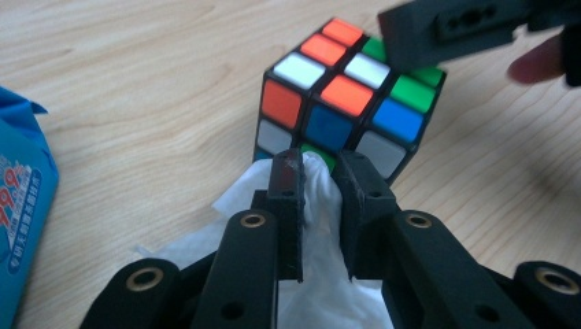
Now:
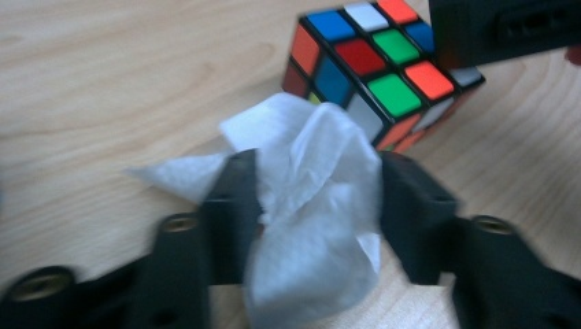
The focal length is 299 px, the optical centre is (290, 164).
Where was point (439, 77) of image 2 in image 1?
moved
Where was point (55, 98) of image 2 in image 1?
[99, 97]
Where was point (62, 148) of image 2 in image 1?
[105, 137]
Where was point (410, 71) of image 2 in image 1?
moved
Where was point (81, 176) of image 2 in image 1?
[121, 159]
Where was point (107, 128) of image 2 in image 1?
[142, 120]
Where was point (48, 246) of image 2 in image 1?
[97, 214]
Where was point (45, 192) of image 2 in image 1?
[93, 172]
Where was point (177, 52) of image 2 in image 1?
[199, 56]
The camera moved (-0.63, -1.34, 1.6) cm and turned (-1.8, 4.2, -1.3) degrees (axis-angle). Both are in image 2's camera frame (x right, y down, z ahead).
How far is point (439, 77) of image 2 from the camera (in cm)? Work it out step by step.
In image 1: it moved, so can't triangulate
Depth by eye: about 10.9 cm
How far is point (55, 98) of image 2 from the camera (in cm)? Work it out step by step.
In image 1: (99, 97)
Lens distortion: small
Corrected for the turn = (99, 97) rotated by (1.8, -4.2, 1.3) degrees = (67, 78)
Shift in y = 78 - 98 = -20 px
Pixels from centre = 78 - 164 = -86 px
Depth = (focal length * move down - pixels from centre * move ahead) / shift = (299 * (-1.34) - (-86) * 1.6) / (-20) = (-400.66 - (-137.6)) / (-20) = -263.06 / (-20) = 13.2 cm
